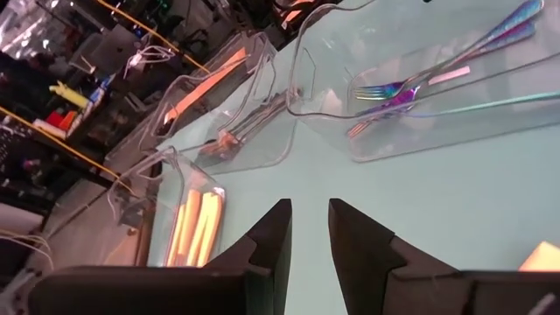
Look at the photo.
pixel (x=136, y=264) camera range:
47.5 centimeters
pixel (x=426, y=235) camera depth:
24.1 centimeters
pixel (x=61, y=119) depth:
219.3 centimeters
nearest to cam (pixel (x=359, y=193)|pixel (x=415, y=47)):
Pixel (x=359, y=193)
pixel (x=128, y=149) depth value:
342.4 centimeters
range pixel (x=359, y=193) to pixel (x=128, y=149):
369.0 centimeters
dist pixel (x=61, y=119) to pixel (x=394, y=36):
261.5 centimeters
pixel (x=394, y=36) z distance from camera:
38.4 centimeters
